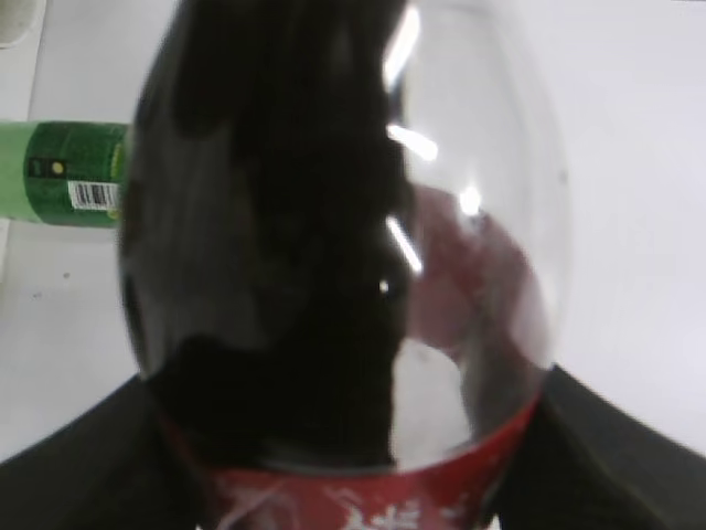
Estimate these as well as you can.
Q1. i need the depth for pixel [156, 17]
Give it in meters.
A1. 0.406

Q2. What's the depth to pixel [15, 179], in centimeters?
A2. 28.5

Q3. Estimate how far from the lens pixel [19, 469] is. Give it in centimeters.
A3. 6.7

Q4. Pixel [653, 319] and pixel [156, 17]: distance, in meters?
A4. 0.423

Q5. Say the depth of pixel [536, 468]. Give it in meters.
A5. 0.083

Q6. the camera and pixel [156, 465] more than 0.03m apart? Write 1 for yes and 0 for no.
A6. 1

